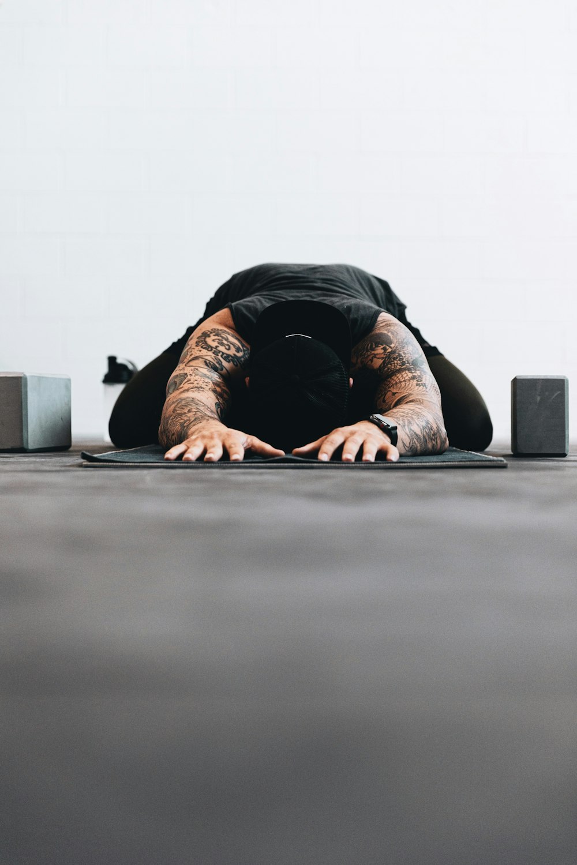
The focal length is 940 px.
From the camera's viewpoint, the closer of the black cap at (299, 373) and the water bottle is the black cap.
